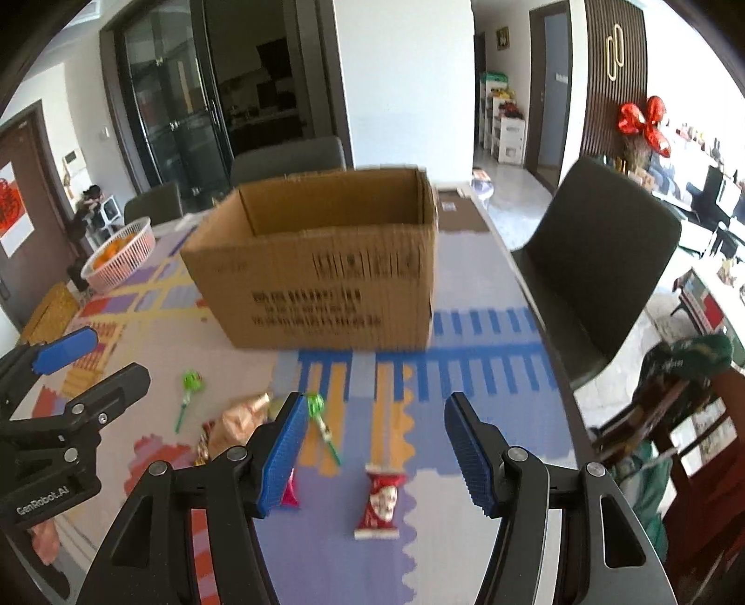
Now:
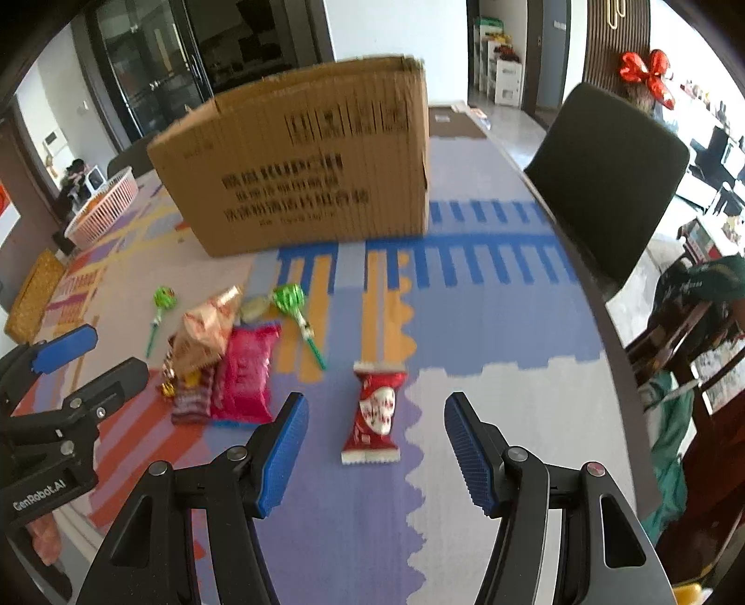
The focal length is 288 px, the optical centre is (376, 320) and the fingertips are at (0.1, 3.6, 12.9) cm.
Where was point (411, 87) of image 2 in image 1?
[425, 239]
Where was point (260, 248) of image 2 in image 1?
[282, 347]
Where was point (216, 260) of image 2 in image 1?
[240, 351]
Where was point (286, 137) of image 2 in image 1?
[313, 271]
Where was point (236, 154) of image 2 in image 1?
[267, 276]
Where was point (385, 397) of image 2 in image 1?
[389, 494]
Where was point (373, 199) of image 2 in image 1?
[385, 325]
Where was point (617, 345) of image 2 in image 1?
[585, 442]
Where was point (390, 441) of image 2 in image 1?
[392, 524]
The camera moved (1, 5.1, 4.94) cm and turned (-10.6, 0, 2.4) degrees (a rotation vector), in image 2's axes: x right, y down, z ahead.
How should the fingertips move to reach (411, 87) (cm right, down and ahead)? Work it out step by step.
Match in image 1: (425, 239)
Lens distortion: too large to triangulate
Depth: about 13.3 cm
Right of the camera: about 2.1 cm
Down from the camera: about -14.3 cm
Offset = (right, down, depth) - fingertips = (2.1, -14.3, 13.3) - (0.1, 3.6, 12.9) = (2.0, -17.9, 0.4) cm
Is that point where the fingertips would close? no
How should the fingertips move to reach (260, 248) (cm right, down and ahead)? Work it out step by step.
Match in image 1: (282, 347)
Lens distortion: too large to triangulate
Depth: about 26.7 cm
Right of the camera: about -11.7 cm
Down from the camera: about -7.3 cm
Offset = (right, down, depth) - fingertips = (-11.7, -7.3, 26.7) - (0.1, 3.6, 12.9) = (-11.8, -10.9, 13.8) cm
Is that point where the fingertips would close? no
